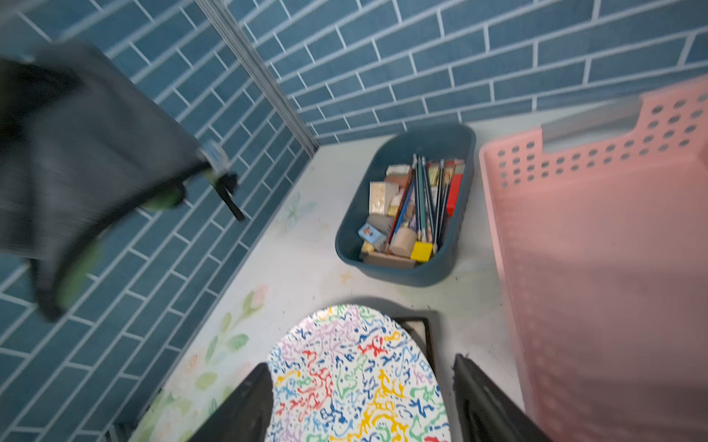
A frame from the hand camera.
Operator: I need the distance between the fingertips and the blue bin seen at 438,141.
Robot: Roughly 16 inches.
Operator: If I wanted my jaws lined up with the pink basket seen at 598,210, how far would I slide sideways?
Robot: 10 inches to the right, approximately.
Operator: The round plate seen at 355,384: offset from the fingertips, in the hand frame?
Robot: Head 0 inches to the left, 8 inches down and 5 inches forward.
Operator: 10 inches forward along the gripper axis — would that still leave it short of the pink basket seen at 598,210? (Y/N)
Robot: N.
